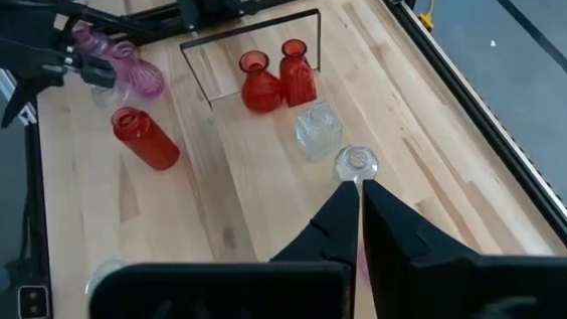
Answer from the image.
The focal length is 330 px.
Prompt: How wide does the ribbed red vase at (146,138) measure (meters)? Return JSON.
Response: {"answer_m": 0.050}

